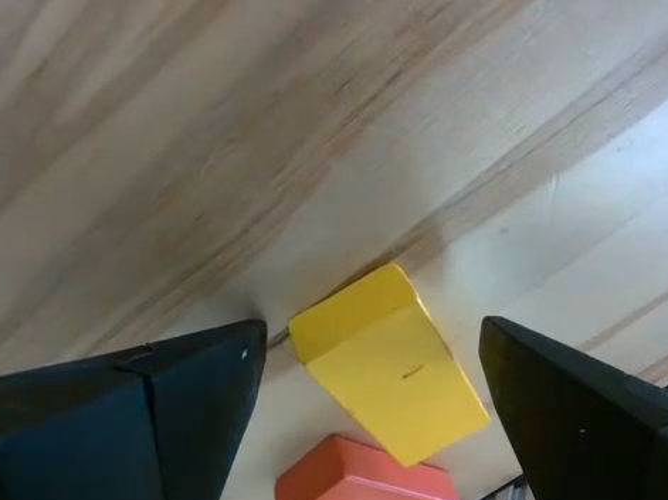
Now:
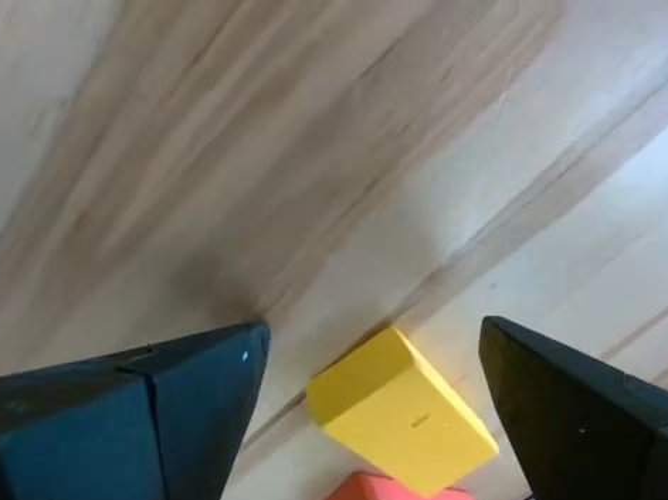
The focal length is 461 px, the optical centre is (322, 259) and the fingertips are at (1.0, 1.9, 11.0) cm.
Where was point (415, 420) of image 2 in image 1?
[406, 371]
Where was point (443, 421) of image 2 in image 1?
[437, 374]
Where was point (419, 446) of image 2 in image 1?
[409, 402]
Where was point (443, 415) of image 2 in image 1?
[437, 368]
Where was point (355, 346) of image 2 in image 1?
[348, 282]
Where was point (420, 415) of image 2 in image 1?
[413, 366]
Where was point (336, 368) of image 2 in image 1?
[324, 306]
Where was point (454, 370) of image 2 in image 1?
[450, 326]
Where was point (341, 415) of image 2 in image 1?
[327, 353]
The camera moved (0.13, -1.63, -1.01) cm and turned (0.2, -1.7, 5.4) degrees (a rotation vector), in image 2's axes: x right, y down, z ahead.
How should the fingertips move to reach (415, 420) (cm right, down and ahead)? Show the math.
Same point in image 1: (406, 371)
Lens distortion: small
With the camera's turn undone = (406, 371) rotated by (-0.2, 1.7, -5.4) degrees = (431, 364)
Shift in y = 364 - 420 = -56 px
Pixels from centre = 364 - 259 = 105 px
Depth = (focal length · move down - pixels from centre · move ahead) / shift = (461 · (-1.63) - 105 · (-1.01)) / (-56) = (-751.43 - (-106.05)) / (-56) = -645.38 / (-56) = 11.5 cm
Right of the camera = (x - centre x) · depth / focal length = (415 - 322) · 11.5 / 461 = 2.3 cm
Down from the camera = (y - centre y) · depth / focal length = (420 - 259) · 11.5 / 461 = 4.0 cm
Offset = (right, down, depth) - fingertips = (2.3, 4.0, 11.5) - (1.0, 1.9, 11.0) = (1.3, 2.1, 0.5) cm
Between the fingers? no
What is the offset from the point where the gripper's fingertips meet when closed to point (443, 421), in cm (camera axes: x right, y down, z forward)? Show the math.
Same point in image 1: (437, 374)
Lens distortion: small
With the camera's turn undone = (437, 374) rotated by (-0.2, 1.7, -5.4) degrees = (462, 365)
Shift in y = 365 - 421 = -56 px
Pixels from centre = 365 - 259 = 106 px
Depth = (focal length · move down - pixels from centre · move ahead) / shift = (461 · (-1.63) - 106 · (-1.01)) / (-56) = (-751.43 - (-107.06)) / (-56) = -644.37 / (-56) = 11.5 cm
Right of the camera = (x - centre x) · depth / focal length = (443 - 322) · 11.5 / 461 = 3.0 cm
Down from the camera = (y - centre y) · depth / focal length = (421 - 259) · 11.5 / 461 = 4.0 cm
Offset = (right, down, depth) - fingertips = (3.0, 4.0, 11.5) - (1.0, 1.9, 11.0) = (2.0, 2.1, 0.5) cm
Between the fingers? no
